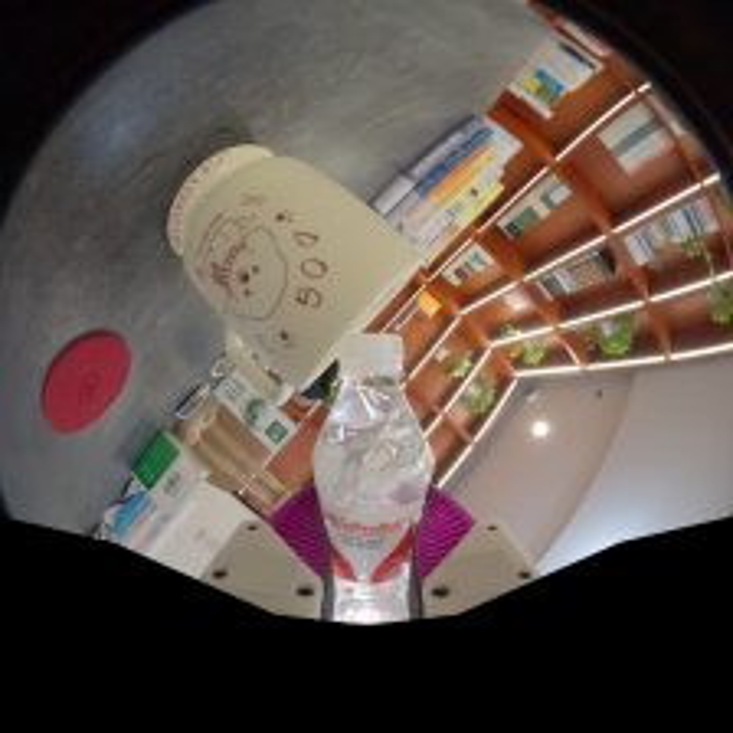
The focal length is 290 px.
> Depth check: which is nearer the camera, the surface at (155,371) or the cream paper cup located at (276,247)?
cream paper cup located at (276,247)
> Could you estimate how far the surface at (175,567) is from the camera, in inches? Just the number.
19.5
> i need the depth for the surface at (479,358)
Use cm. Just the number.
248.4
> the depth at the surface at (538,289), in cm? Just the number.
161.9
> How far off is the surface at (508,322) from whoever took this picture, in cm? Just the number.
231.8
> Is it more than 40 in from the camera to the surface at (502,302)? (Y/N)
Y
